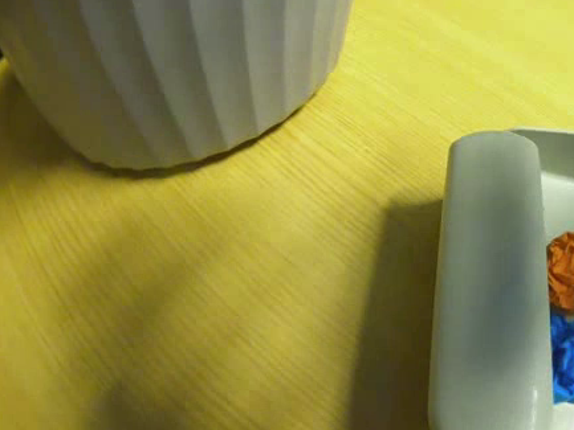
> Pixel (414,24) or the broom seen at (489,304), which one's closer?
Looks like the broom seen at (489,304).
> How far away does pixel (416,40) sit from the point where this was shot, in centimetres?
Pixel (416,40) sits about 26.0 centimetres away.
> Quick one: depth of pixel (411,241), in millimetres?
Close to 196 millimetres.
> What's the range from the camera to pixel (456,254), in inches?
Its depth is about 4.4 inches.
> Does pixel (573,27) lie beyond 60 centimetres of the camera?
no
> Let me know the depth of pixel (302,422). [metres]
About 0.165 metres from the camera.
